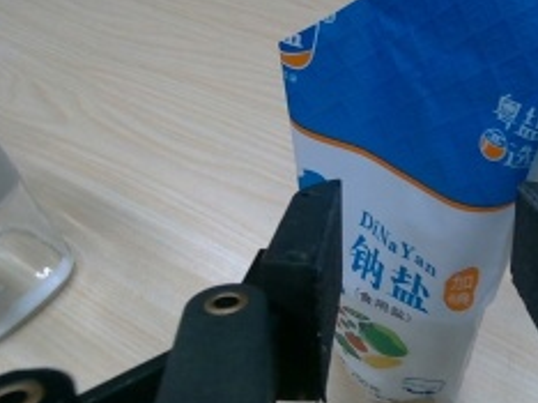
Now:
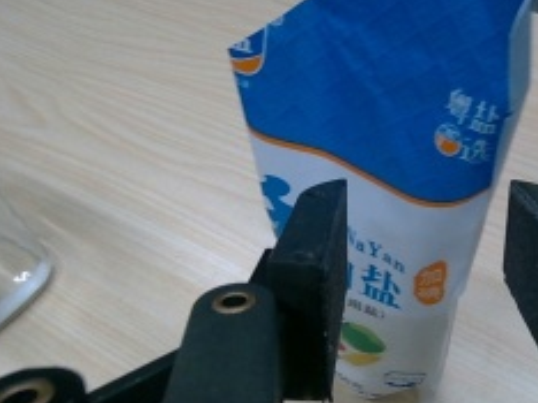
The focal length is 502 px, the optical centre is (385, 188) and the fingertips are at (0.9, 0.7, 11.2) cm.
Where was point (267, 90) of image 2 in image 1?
[314, 86]
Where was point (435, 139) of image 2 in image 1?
[480, 143]
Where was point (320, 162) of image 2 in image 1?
[359, 160]
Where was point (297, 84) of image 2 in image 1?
[344, 81]
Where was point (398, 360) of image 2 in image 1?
[420, 365]
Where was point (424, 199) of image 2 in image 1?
[463, 203]
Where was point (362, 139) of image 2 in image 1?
[404, 140]
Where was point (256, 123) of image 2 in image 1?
[299, 118]
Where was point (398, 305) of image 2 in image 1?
[426, 309]
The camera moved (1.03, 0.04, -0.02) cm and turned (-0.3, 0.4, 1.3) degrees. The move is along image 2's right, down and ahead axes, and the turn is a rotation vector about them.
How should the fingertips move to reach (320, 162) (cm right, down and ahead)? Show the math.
Match in image 1: (359, 160)
Lens distortion: small
Without the rotation = (359, 160) rotated by (0.3, -0.4, -1.3) degrees = (355, 158)
Shift in x = 355 - 320 = 35 px
Pixels from centre = 355 - 385 = -30 px
Depth = (focal length * move right - pixels from centre * move ahead) / shift = (502 * 1.03 - (-30) * (-0.02)) / 35 = (517.06 - 0.6) / 35 = 516.46 / 35 = 14.8 cm
Right of the camera = (x - centre x) * depth / focal length = (320 - 385) * 14.8 / 502 = -1.9 cm
Down from the camera = (y - centre y) * depth / focal length = (162 - 188) * 14.8 / 502 = -0.8 cm
Offset = (right, down, depth) - fingertips = (-1.9, -0.8, 14.8) - (0.9, 0.7, 11.2) = (-2.8, -1.5, 3.6) cm
Would closing now pinch that exact spot? no
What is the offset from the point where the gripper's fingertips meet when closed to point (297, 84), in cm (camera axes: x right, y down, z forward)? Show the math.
Match in image 1: (344, 81)
Lens distortion: small
Without the rotation = (344, 81) rotated by (0.3, -0.4, -1.3) degrees = (338, 79)
Shift in x = 338 - 297 = 41 px
Pixels from centre = 338 - 385 = -47 px
Depth = (focal length * move right - pixels from centre * move ahead) / shift = (502 * 1.03 - (-47) * (-0.02)) / 41 = (517.06 - 0.94) / 41 = 516.12 / 41 = 12.6 cm
Right of the camera = (x - centre x) * depth / focal length = (297 - 385) * 12.6 / 502 = -2.2 cm
Down from the camera = (y - centre y) * depth / focal length = (84 - 188) * 12.6 / 502 = -2.6 cm
Offset = (right, down, depth) - fingertips = (-2.2, -2.6, 12.6) - (0.9, 0.7, 11.2) = (-3.1, -3.3, 1.4) cm
Would closing now pinch that exact spot? no
